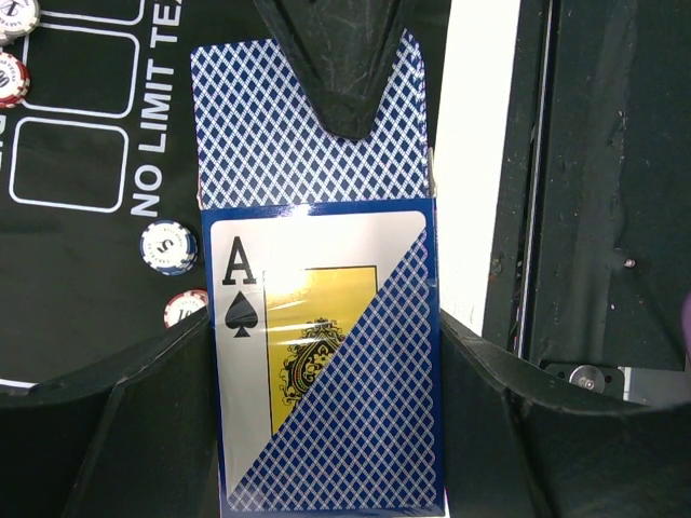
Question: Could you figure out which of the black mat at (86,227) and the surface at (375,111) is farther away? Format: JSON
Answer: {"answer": "black mat at (86,227)"}

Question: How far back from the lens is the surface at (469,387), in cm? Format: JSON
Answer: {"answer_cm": 9.6}

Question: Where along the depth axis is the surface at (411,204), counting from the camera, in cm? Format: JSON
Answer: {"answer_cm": 11.7}

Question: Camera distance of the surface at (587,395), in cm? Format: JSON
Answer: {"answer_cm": 7.5}

